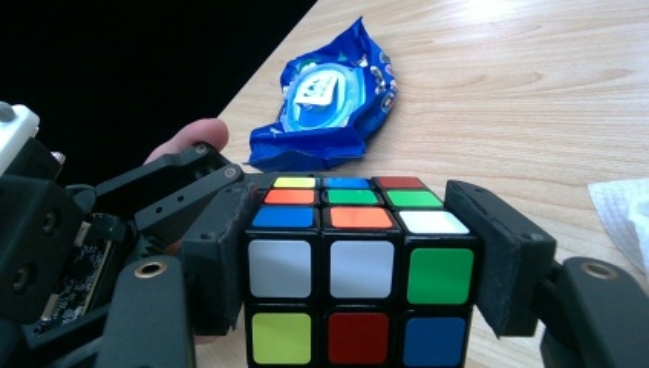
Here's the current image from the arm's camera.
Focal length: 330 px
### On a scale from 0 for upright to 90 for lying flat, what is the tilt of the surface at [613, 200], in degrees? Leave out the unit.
89

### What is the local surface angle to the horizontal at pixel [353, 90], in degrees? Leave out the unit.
32

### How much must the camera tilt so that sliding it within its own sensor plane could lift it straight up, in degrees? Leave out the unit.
41

